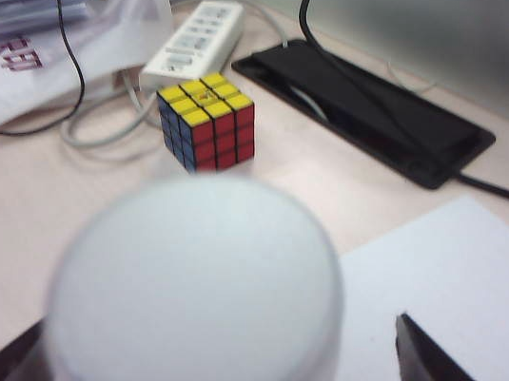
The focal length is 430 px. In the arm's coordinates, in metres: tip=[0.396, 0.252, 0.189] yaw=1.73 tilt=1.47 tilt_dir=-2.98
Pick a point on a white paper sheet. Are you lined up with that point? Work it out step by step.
White paper sheet: pixel (474, 285)
Where the gripper would land if lowered vertically: (226, 319)
Error right in the image ≈ 0.145 m
Error up in the image ≈ 0.122 m
Image right, in the arm's axes = (cos(yaw), sin(yaw)) = (cos(1.73), sin(1.73)) = (-0.159, 0.987)
Image up, in the arm's axes = (-sin(yaw), cos(yaw)) = (-0.987, -0.159)
Move = error right × image right + error up × image up = 0.145 × (-0.159, 0.987) + 0.122 × (-0.987, -0.159) = (-0.143, 0.124) m
Goal = tip + move = (0.396, 0.252) + (-0.143, 0.124) = (0.253, 0.376) m
Length of the move = √((-0.143)² + 0.124²) = 0.189 m
Lined up (within 0.02 m)? 0.189 ≥ 0.02, so no
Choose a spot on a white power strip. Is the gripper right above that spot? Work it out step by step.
White power strip: pixel (197, 52)
Where the gripper would land if lowered vertically: (226, 319)
Error right in the image ≈ -0.066 m
Error up in the image ≈ 0.345 m
Image right, in the arm's axes = (cos(yaw), sin(yaw)) = (cos(1.73), sin(1.73)) = (-0.159, 0.987)
Image up, in the arm's axes = (-sin(yaw), cos(yaw)) = (-0.987, -0.159)
Move = error right × image right + error up × image up = -0.066 × (-0.159, 0.987) + 0.345 × (-0.987, -0.159) = (-0.330, -0.120) m
Goal = tip + move = (0.396, 0.252) + (-0.330, -0.120) = (0.066, 0.132) m
Length of the move = √((-0.330)² + (-0.120)²) = 0.351 m
Lined up (within 0.02 m)? 0.351 ≥ 0.02, so no
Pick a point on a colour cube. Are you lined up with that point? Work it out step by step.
Colour cube: pixel (207, 115)
Where the gripper would land if lowered vertically: (226, 319)
Error right in the image ≈ -0.039 m
Error up in the image ≈ 0.219 m
Image right, in the arm's axes = (cos(yaw), sin(yaw)) = (cos(1.73), sin(1.73)) = (-0.159, 0.987)
Image up, in the arm's axes = (-sin(yaw), cos(yaw)) = (-0.987, -0.159)
Move = error right × image right + error up × image up = -0.039 × (-0.159, 0.987) + 0.219 × (-0.987, -0.159) = (-0.210, -0.073) m
Goal = tip + move = (0.396, 0.252) + (-0.210, -0.073) = (0.186, 0.179) m
Length of the move = √((-0.210)² + (-0.073)²) = 0.222 m
Lined up (within 0.02 m)? 0.222 ≥ 0.02, so no
